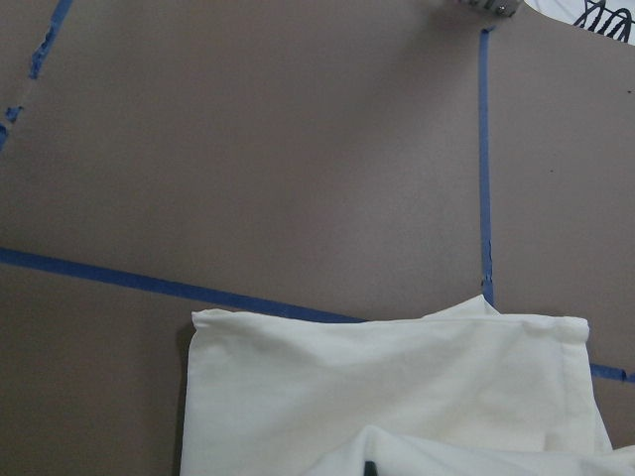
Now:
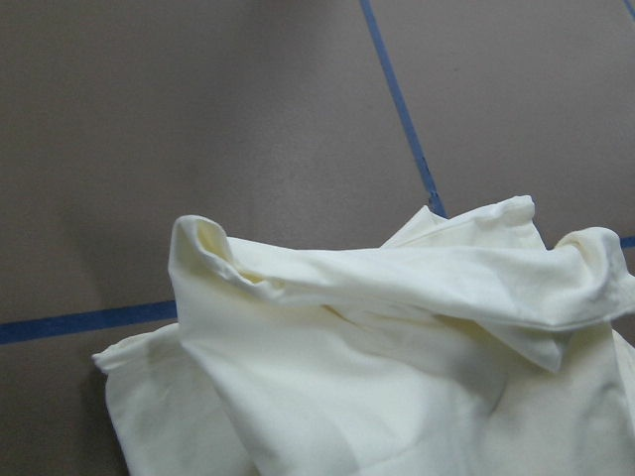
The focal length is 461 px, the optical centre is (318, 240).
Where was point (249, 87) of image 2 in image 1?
[358, 147]
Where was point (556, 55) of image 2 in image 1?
out of view
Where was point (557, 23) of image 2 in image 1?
out of view
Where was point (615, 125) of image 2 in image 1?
out of view
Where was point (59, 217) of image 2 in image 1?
[189, 212]
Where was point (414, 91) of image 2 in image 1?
[503, 182]
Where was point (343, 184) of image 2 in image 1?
[408, 246]
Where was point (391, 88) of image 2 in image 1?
[482, 175]
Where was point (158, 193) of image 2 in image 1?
[261, 214]
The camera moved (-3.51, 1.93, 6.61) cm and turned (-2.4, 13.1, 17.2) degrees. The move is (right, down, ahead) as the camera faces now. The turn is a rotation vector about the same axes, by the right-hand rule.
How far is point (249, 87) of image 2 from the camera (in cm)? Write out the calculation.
Same point in image 1: (358, 147)
Lens distortion: small
With the camera's turn undone = (358, 147) rotated by (2.4, -13.1, -17.2) degrees = (220, 134)
Disparity in y = 134 − 87 = 47 px
Pixels from centre = 134 − 240 = -106 px
Depth = (focal length × move down − pixels from centre × move ahead) ÷ disparity = (461 × 1.93 − (-106) × 6.61) ÷ 47 = (889.73 − (-700.66)) ÷ 47 = 1590.39 ÷ 47 = 33.8 cm
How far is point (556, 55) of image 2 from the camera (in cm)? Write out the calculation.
Same point in image 1: out of view, so can't triangulate
Depth by eye ≈ 48.5 cm
